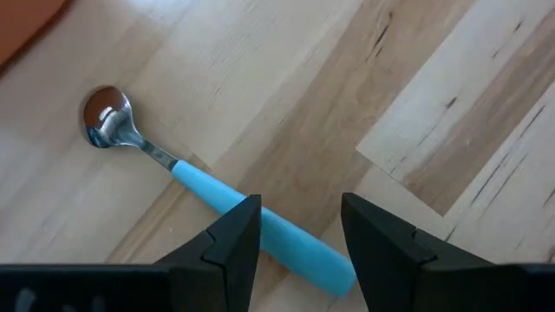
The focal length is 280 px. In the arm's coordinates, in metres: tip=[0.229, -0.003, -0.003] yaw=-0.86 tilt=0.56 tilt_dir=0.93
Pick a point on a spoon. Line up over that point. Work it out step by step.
Spoon: at (299, 251)
Spot straight below the gripper: (306, 208)
Error right in the image: about -0.002 m
Error up in the image: about -0.016 m
Image right, in the arm's axes = (cos(yaw), sin(yaw)) = (cos(-0.86), sin(-0.86)) = (0.652, -0.758)
Image up, in the arm's axes = (-sin(yaw), cos(yaw)) = (0.758, 0.652)
Move = error right * image right + error up * image up = -0.002 * (0.652, -0.758) + (-0.016) * (0.758, 0.652) = (-0.013, -0.009) m
Goal = tip + move = (0.229, -0.003) + (-0.013, -0.009) = (0.216, -0.012) m
Distance to move = sqrt((-0.013)^2 + (-0.009)^2) = 0.016 m
Lined up before moving (within 0.02 m)? 0.016 < 0.02, so yes
